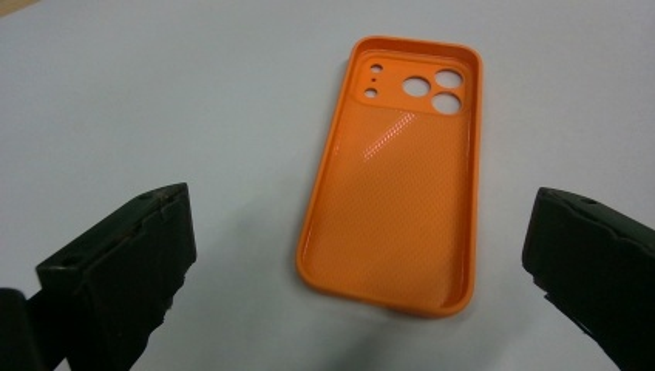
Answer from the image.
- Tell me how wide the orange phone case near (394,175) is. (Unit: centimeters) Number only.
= 8
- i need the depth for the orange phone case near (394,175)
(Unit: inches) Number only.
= 7
